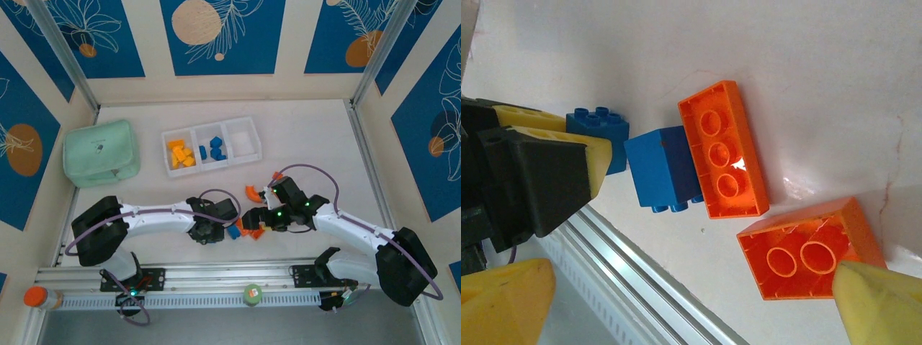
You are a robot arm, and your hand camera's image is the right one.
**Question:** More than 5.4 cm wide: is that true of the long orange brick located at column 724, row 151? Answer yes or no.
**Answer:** no

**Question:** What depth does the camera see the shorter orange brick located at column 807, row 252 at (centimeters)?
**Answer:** 10.9 cm

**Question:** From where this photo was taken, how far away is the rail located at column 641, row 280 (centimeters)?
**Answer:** 23.9 cm

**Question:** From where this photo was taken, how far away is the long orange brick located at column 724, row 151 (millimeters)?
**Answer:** 140 mm

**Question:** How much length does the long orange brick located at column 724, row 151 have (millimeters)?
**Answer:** 63 mm

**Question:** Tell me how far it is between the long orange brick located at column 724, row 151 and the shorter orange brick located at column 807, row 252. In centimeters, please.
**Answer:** 5.9 cm

